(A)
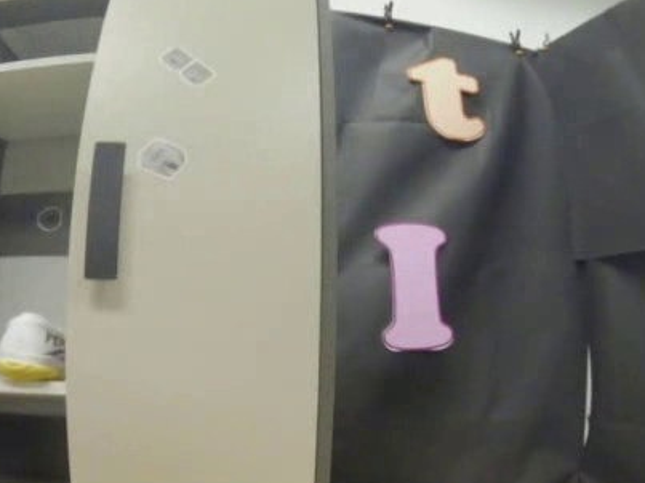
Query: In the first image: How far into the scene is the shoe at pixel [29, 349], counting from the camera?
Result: 47.3 cm
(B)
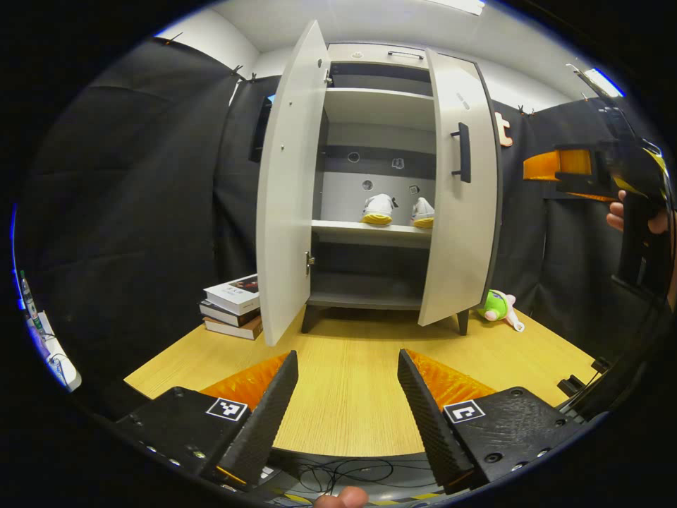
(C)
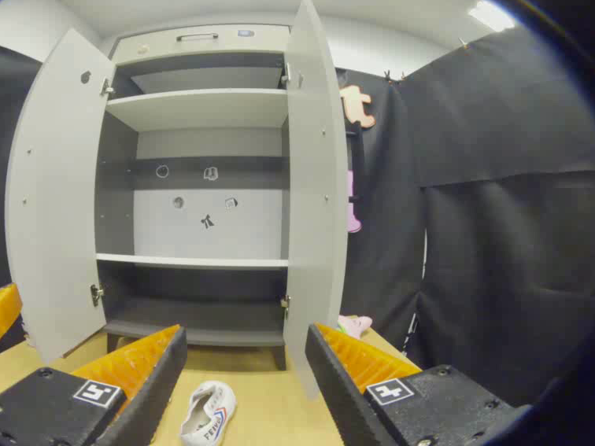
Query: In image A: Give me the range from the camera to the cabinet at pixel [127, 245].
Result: 48.3 cm
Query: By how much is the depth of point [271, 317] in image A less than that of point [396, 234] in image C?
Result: 43.5 cm
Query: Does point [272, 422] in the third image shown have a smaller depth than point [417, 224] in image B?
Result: yes
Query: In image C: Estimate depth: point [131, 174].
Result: 52.8 cm
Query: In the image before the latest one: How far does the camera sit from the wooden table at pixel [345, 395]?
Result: 35.8 cm
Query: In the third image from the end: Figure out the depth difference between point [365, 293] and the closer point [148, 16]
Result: 52.0 cm
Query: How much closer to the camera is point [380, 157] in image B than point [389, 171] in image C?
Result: 19.8 cm
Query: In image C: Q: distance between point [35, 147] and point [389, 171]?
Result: 104.2 cm
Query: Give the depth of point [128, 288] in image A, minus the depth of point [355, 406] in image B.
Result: 14.8 cm
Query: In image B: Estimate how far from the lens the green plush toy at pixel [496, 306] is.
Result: 59.2 cm
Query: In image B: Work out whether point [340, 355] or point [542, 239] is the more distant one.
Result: point [542, 239]
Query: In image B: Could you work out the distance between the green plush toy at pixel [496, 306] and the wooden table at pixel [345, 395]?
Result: 57.5 cm
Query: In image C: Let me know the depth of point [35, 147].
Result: 18.7 cm
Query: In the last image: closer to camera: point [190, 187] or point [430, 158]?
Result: point [190, 187]
